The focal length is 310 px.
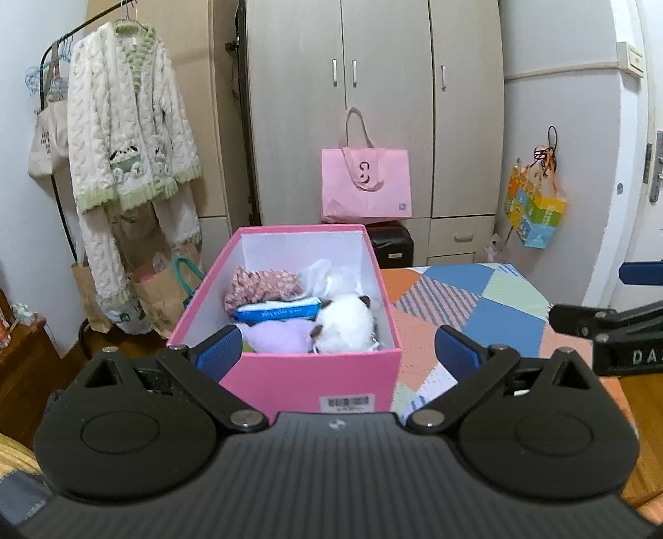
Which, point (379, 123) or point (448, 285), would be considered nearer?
point (448, 285)

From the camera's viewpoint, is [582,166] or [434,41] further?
[434,41]

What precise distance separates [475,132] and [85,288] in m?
1.845

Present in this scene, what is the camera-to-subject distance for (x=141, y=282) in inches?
38.61

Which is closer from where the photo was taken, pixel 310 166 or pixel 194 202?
pixel 310 166

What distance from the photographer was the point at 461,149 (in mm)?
1166

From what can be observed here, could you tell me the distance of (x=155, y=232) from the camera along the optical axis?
1261mm

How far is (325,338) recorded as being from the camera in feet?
1.142

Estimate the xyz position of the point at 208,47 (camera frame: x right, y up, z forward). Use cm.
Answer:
(-52.0, 85.5, 97.9)

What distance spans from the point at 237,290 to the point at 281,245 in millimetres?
139

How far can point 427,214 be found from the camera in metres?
1.278

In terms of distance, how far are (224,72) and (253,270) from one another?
3.535ft

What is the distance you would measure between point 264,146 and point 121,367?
44.51 inches

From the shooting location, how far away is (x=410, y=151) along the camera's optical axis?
3.777 ft

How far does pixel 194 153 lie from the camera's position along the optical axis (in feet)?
3.497

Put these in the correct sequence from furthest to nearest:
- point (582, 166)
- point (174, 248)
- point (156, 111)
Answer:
point (174, 248) → point (156, 111) → point (582, 166)

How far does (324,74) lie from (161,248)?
1011 mm

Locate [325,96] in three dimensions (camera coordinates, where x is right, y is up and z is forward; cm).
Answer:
(-3.5, 58.4, 103.5)

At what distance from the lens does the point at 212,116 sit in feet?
3.653

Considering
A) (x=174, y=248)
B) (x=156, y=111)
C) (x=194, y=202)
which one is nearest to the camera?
(x=156, y=111)

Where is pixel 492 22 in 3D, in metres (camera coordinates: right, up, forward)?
(0.679, 1.004, 0.916)

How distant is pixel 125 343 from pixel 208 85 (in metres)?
1.291

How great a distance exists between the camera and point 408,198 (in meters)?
1.075
